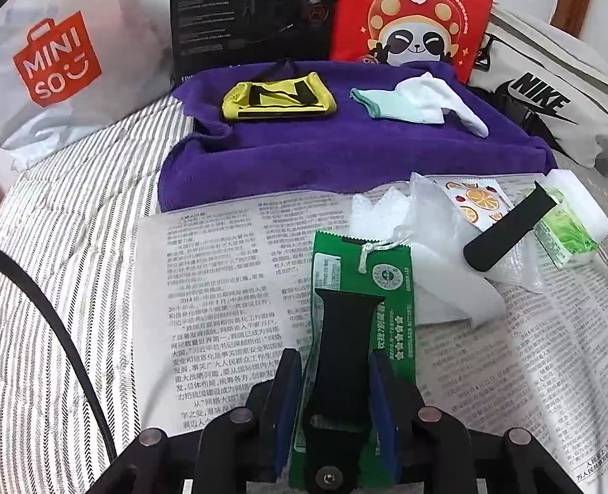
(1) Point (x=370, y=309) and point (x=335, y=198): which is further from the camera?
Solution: Point (x=335, y=198) is more distant.
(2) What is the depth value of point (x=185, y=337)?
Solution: Roughly 5.1 inches from the viewpoint.
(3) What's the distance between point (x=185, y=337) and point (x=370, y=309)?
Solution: Roughly 3.4 inches in a straight line.
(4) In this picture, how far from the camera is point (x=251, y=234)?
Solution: Depth: 6.7 inches.
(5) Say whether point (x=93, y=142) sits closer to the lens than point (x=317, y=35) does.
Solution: yes
